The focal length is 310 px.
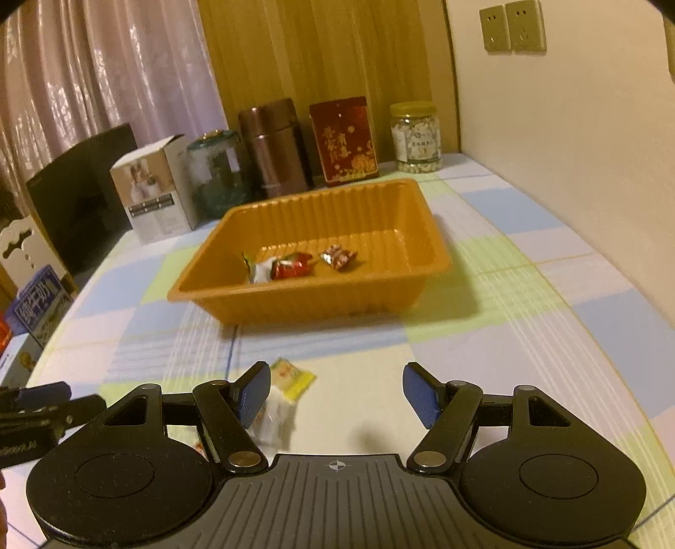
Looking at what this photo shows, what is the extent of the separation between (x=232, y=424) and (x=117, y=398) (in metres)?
0.30

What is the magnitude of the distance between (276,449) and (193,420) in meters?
0.15

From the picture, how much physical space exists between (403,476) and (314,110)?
0.56 meters

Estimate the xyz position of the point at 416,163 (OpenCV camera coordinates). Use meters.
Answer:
(0.153, -0.249, 0.562)

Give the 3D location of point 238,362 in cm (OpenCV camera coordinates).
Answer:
(-9.5, 6.8, 28.9)

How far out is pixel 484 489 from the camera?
0.04 metres

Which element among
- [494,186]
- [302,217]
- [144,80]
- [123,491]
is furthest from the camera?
[144,80]

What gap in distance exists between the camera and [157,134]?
120.4cm

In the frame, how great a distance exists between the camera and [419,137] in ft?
1.73

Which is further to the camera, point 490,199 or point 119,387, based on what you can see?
point 490,199

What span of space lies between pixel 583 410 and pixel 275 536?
0.810ft

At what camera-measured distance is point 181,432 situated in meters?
0.21

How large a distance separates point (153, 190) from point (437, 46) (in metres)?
0.65

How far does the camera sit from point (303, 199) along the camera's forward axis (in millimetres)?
415

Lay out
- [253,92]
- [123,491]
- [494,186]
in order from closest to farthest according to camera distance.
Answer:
[123,491]
[494,186]
[253,92]

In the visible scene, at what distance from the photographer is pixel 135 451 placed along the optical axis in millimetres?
51

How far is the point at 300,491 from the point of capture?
0.05m

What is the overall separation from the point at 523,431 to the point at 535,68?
0.50 meters

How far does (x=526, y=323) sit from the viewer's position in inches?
10.05

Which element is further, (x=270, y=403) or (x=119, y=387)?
(x=119, y=387)

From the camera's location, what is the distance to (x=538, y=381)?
208mm

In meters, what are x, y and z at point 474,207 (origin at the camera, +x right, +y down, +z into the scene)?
(0.210, -0.130, 0.439)
